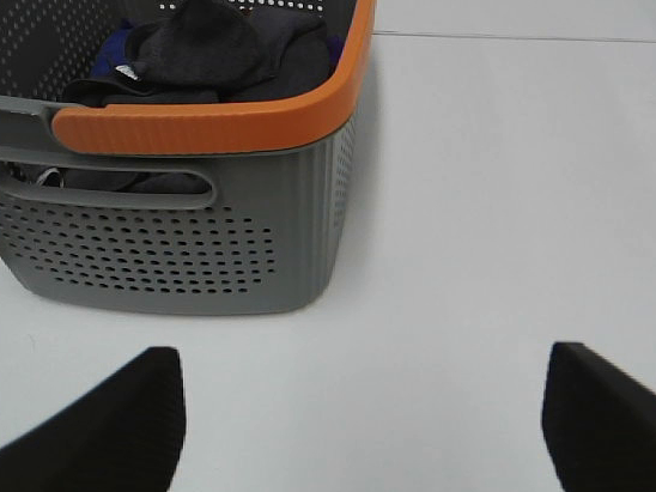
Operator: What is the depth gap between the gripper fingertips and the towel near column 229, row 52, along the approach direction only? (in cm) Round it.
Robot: Counting only the direction the gripper points, the towel near column 229, row 52 is ahead of the jaw tips by 36 cm.
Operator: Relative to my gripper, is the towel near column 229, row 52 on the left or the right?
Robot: Horizontally, the towel near column 229, row 52 is offset from the gripper to the left.
